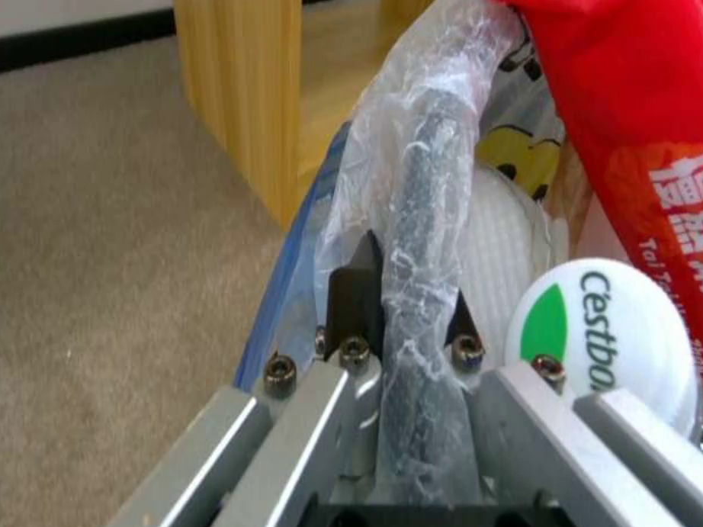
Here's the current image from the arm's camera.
Need depth of the spot at pixel column 668, row 150 from the camera. (Unit: meters)
Answer: 0.10 metres
Need depth of the spot at pixel column 65, row 175 from the camera. (Unit: meters)
Answer: 0.62 metres
Need depth of the spot at pixel column 199, row 260 from the camera. (Unit: meters)
Answer: 0.56 metres
Need depth of the spot at pixel column 162, row 175 from the camera. (Unit: meters)
Answer: 0.65 metres
Need depth of the spot at pixel column 153, row 121 from the camera. (Unit: meters)
Answer: 0.73 metres
Need depth of the spot at pixel column 685, row 33 from the camera. (Unit: meters)
Answer: 0.09 metres
Camera-to-spot at pixel column 679, row 216 range? (Unit: meters)
Answer: 0.11 metres
Could you tell me how far apart the spot at pixel column 679, row 216 and the spot at pixel column 65, row 175 really are? (Unit: meters)
Answer: 0.78 metres
